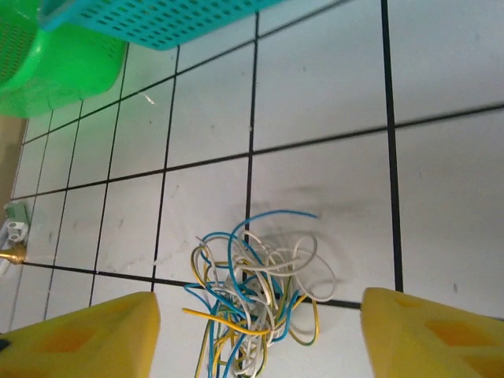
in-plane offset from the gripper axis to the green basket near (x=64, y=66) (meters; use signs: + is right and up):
-0.20, 0.05
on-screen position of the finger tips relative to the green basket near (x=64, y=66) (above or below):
below
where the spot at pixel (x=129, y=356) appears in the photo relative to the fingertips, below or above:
below
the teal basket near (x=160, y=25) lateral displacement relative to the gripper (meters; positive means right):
-0.08
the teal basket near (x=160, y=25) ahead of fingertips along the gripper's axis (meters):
0.24
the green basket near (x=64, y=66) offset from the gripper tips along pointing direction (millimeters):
282
